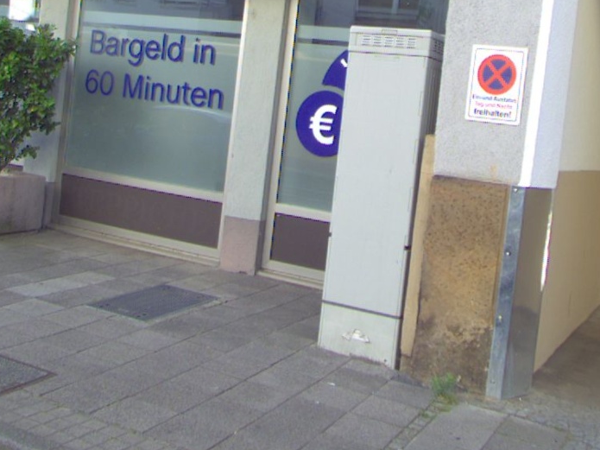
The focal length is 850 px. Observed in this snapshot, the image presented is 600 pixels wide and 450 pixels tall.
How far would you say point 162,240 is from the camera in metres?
7.39

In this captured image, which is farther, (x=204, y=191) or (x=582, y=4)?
(x=204, y=191)

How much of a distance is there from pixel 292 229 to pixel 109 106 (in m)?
2.48

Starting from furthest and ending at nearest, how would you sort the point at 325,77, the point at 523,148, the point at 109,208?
the point at 109,208 > the point at 325,77 > the point at 523,148

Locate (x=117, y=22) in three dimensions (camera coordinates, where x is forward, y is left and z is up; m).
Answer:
(7.87, 1.73, 1.84)

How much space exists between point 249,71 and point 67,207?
7.44 feet

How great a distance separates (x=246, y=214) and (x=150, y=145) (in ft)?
8.90

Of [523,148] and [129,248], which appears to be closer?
[523,148]

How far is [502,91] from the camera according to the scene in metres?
4.62

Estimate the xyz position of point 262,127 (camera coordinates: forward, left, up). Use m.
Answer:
(6.87, 0.31, 0.77)

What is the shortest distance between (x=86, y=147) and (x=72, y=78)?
0.65m

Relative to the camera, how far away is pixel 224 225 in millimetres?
7013

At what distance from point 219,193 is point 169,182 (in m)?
0.57

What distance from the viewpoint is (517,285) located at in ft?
15.0

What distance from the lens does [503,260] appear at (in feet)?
15.2

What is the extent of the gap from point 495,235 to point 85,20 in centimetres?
482

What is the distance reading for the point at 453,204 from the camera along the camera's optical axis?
4.72 m

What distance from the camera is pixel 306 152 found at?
6874mm

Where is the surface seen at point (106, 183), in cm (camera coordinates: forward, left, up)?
(766, 175, 37)

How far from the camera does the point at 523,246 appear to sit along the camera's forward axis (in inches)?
181

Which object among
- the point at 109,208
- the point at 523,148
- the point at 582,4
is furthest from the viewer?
the point at 109,208

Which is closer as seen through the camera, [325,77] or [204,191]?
[325,77]

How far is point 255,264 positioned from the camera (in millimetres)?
6976
